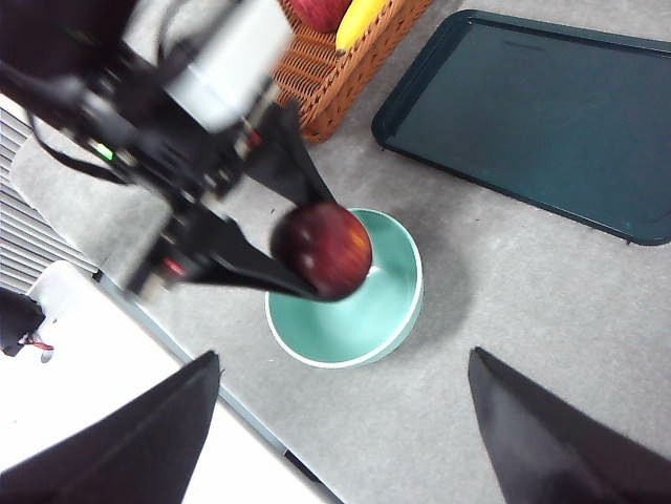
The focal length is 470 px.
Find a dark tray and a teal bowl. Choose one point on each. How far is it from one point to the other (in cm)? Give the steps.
Dark tray: pixel (548, 114), depth ≈ 38.1 cm
Teal bowl: pixel (352, 331), depth ≈ 36.5 cm
Difference in the image plane ≈ 23.3 cm
Depth difference = 38.1 − 36.5 = 1.6 cm
Straight-line distance = √(difference in the image plane² + depth difference²) = √(23.3² + 1.6²) = 23.4 cm
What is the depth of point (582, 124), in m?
0.366
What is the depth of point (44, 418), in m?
0.461
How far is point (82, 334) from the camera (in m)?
0.488
